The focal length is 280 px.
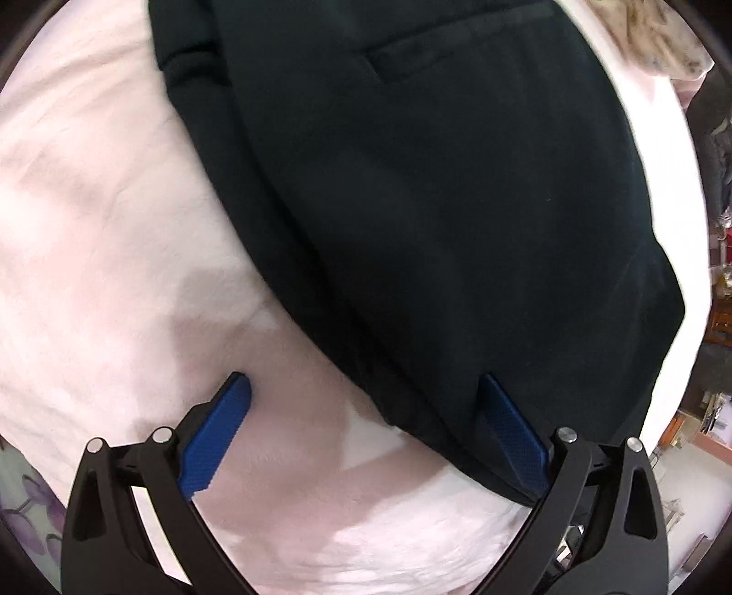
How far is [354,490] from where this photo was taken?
0.12 metres

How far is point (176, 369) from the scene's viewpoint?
0.286ft

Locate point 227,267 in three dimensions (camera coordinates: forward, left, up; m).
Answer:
(0.087, 0.047, 0.011)

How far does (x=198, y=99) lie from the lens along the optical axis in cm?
6.6

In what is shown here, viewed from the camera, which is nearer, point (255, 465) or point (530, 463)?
point (530, 463)

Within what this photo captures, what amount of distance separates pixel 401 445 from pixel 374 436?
1.6 cm

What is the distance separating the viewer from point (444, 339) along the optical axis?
0.10m

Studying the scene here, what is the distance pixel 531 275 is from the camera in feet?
0.35

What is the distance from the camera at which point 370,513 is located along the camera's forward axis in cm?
12.9

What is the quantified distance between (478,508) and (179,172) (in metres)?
0.27

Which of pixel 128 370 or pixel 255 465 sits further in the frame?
pixel 255 465

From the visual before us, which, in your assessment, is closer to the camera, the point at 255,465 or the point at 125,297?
the point at 125,297

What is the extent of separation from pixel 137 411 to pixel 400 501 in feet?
0.48

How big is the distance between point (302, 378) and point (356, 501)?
0.08 m

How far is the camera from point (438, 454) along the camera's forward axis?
13.1cm

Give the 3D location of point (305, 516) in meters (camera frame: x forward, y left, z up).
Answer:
(0.118, 0.032, -0.119)

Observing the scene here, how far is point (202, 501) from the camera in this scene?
10.0 cm
